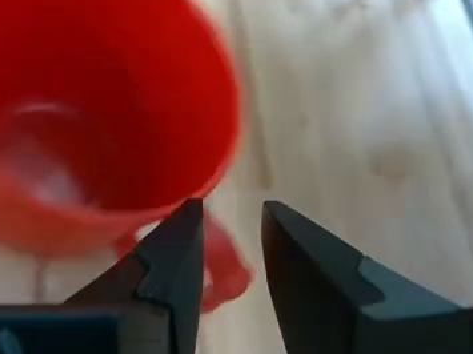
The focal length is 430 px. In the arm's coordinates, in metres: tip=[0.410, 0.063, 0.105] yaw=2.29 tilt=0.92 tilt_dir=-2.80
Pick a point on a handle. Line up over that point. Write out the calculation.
Handle: at (223, 276)
Spot straight below the gripper: (122, 281)
Gap right in the image ~ 0.008 m
Gap up in the image ~ -0.010 m
Image right, in the arm's axes = (cos(yaw), sin(yaw)) = (cos(2.29), sin(2.29)) = (-0.659, 0.752)
Image up, in the arm's axes = (-sin(yaw), cos(yaw)) = (-0.752, -0.659)
Move = gap right * image right + gap up * image up = 0.008 * (-0.659, 0.752) + (-0.010) * (-0.752, -0.659) = (0.002, 0.013) m
New position = tip + move = (0.410, 0.063) + (0.002, 0.013) = (0.412, 0.076) m
Distance to move = sqrt(0.002**2 + 0.013**2) = 0.013 m
Lined up before the move (within 0.02 m)? 0.013 < 0.02, so yes
